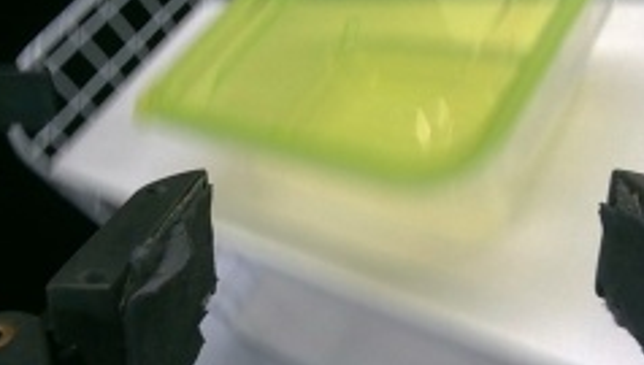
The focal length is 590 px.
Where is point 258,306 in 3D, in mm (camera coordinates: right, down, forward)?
(-48, 95, 455)

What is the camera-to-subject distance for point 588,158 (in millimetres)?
185

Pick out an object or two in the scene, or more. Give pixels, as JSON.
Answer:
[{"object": "container", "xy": [393, 55]}]

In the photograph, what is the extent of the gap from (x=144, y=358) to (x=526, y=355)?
112mm

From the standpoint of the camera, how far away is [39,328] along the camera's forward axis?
0.230 ft

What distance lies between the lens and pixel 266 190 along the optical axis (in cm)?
23.7

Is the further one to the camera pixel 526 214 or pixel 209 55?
pixel 209 55

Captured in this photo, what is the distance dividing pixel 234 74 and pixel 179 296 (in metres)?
0.167

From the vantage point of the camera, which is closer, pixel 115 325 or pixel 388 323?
pixel 115 325

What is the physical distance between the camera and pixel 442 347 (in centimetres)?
36.9

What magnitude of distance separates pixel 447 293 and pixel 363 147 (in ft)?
0.166

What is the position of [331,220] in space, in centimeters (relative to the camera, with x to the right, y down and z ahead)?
(0.4, 1.4, 21.1)

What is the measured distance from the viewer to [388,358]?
1.246ft

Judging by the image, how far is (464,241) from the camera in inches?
7.10

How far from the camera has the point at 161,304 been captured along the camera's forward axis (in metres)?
0.078

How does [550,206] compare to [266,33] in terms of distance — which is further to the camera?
[266,33]

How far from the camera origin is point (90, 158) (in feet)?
1.107
